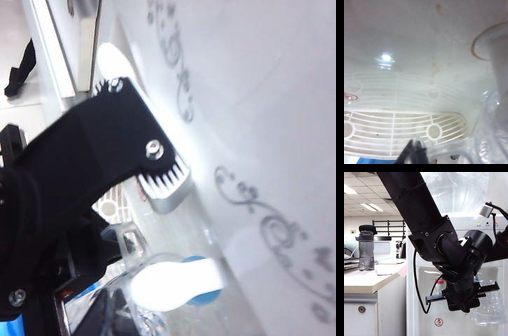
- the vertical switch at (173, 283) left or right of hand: right
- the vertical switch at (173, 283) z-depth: 14.5 cm
